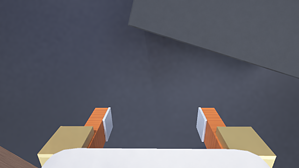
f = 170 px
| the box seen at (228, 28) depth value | 9.8 cm |
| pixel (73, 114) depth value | 24.3 cm |
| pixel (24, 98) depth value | 23.7 cm |
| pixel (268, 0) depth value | 9.2 cm |
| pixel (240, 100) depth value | 21.8 cm |
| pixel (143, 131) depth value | 24.7 cm |
